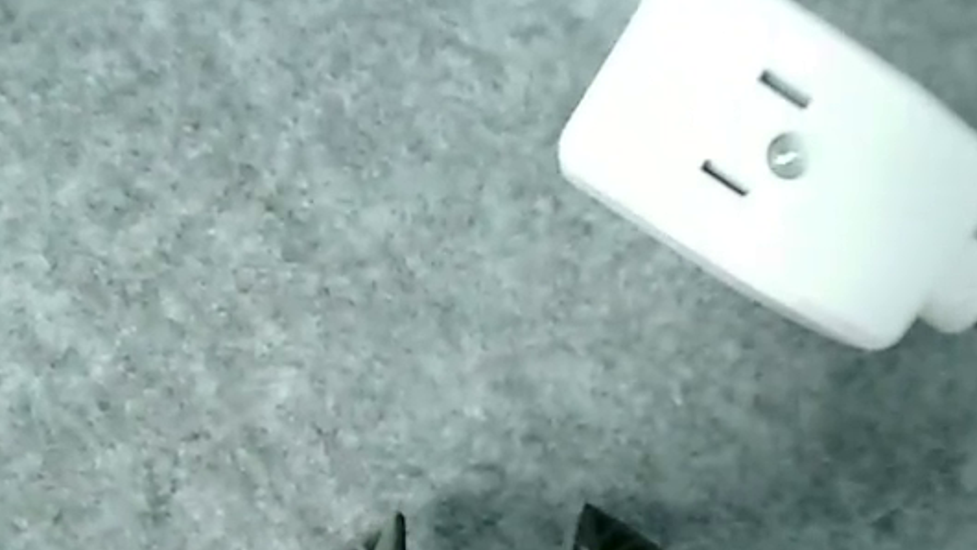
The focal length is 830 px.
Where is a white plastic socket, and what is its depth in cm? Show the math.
Position in the image: (738, 128)
Edge pixels: (734, 285), (878, 57)
Size in pixels = √((878 − 734)² + (285 − 57)²) = 270 px
True size ≈ 2.9 cm
Depth = focal length × true size ÷ size in pixels = 830 × 2.9 ÷ 270 = 8.9 cm
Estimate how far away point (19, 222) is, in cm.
11.9
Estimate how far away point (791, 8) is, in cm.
9.3
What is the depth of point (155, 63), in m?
0.114
